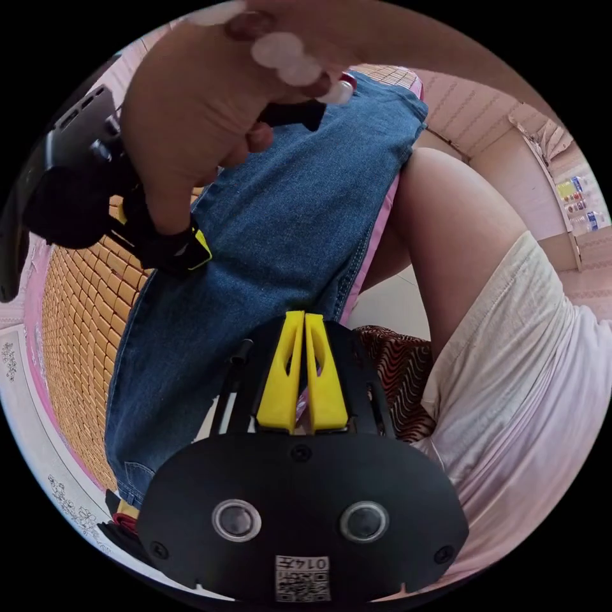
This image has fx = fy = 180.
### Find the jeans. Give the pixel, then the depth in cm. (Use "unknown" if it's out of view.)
[274, 223], 18.8 centimeters

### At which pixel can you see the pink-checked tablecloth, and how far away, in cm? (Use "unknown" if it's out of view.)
unknown

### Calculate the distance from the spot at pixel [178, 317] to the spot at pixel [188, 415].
Straight-line distance, the spot at pixel [178, 317] to the spot at pixel [188, 415]: 12.5 centimeters.

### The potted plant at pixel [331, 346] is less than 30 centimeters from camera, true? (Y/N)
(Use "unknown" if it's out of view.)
unknown

